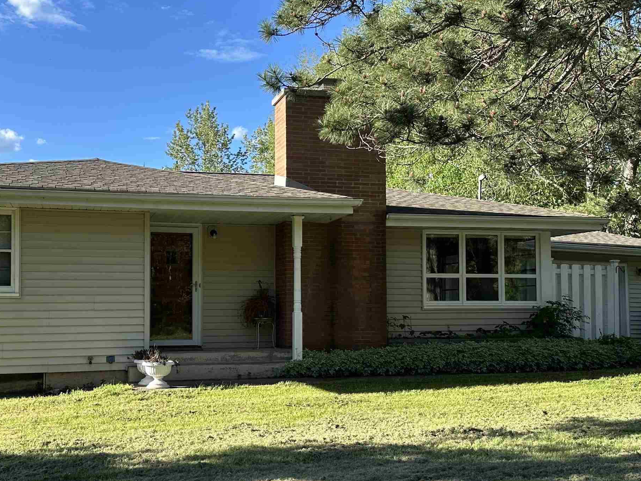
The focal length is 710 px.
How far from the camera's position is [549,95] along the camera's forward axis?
9.30 metres

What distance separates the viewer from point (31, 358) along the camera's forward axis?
9867 millimetres

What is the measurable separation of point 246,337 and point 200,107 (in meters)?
32.1

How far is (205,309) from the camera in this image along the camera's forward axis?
1193 cm

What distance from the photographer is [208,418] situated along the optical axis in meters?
7.74

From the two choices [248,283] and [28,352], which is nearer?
[28,352]

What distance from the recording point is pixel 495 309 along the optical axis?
1322cm

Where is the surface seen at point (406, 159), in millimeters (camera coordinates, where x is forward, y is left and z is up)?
(18218, -2158, 2034)

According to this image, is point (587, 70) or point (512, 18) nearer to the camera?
point (512, 18)

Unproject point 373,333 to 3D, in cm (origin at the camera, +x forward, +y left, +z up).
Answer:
(1193, -88, -158)

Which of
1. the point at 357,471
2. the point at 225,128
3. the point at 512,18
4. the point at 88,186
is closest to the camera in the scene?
the point at 357,471

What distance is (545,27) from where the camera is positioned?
7395 millimetres

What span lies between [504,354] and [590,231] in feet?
14.1

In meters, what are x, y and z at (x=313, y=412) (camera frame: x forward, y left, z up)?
(8.17, 0.08, -2.00)

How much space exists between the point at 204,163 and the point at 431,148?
34.4 meters

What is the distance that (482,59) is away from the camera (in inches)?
311

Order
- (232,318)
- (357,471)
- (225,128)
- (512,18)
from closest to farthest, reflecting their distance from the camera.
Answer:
(357,471)
(512,18)
(232,318)
(225,128)

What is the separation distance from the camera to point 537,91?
9934mm

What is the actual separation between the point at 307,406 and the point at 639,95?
21.6 ft

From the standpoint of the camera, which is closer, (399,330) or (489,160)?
(489,160)

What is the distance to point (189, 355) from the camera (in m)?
10.4

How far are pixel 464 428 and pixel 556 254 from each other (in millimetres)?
10559

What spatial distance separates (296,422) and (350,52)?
174 inches
